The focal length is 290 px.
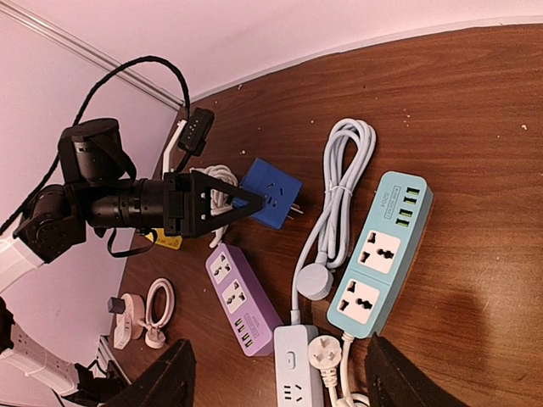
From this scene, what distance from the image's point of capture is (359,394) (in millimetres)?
229

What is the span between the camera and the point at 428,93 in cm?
29.3

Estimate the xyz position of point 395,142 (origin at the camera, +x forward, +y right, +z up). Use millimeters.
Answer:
(306, 138, 68)

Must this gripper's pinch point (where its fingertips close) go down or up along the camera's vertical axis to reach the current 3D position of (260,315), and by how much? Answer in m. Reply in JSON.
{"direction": "down", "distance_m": 0.073}

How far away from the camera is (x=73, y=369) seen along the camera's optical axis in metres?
0.410

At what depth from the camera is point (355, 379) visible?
24.3cm

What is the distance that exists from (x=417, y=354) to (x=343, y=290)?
0.096m

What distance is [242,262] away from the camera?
378mm

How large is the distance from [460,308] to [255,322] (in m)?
0.217

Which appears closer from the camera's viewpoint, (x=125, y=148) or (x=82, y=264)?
(x=82, y=264)

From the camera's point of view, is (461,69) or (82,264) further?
(82,264)

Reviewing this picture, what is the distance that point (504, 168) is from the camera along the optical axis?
21.5cm

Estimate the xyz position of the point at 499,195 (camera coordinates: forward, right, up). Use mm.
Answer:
(213, 209, 6)

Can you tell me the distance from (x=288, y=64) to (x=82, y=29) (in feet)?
1.762

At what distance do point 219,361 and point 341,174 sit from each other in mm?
307

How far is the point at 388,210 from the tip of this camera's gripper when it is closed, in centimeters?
19.9

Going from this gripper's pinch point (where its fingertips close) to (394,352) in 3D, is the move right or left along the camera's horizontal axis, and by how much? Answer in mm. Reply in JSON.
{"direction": "right", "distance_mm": 36}

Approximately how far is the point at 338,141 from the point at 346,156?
0.071ft

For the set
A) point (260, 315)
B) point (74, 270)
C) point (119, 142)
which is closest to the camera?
point (119, 142)

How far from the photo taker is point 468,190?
23.5cm

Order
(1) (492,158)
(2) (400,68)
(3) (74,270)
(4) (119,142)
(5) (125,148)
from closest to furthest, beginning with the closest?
(1) (492,158) < (4) (119,142) < (2) (400,68) < (3) (74,270) < (5) (125,148)

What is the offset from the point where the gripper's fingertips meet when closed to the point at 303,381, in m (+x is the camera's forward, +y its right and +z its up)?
(0.157, 0.026, -0.125)

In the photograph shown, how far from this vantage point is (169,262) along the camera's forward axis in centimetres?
52.8

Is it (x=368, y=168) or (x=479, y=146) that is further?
(x=368, y=168)

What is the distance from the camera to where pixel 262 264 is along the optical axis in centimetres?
37.4

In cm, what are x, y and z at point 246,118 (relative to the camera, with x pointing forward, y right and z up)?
(51.8, -5.4, 15.5)

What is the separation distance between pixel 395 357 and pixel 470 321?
0.624 feet
